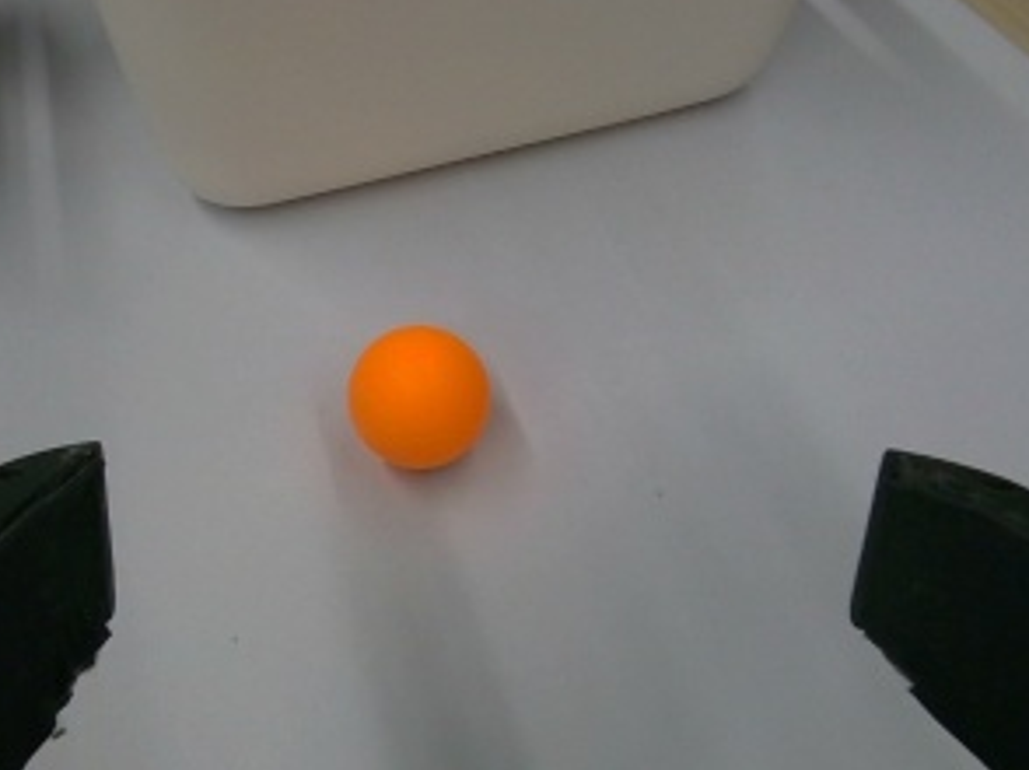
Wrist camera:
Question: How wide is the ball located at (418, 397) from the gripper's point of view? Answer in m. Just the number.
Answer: 0.039

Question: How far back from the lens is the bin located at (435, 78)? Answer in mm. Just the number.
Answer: 247

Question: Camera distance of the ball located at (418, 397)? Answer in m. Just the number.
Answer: 0.199

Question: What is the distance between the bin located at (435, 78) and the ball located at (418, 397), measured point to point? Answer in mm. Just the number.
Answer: 115

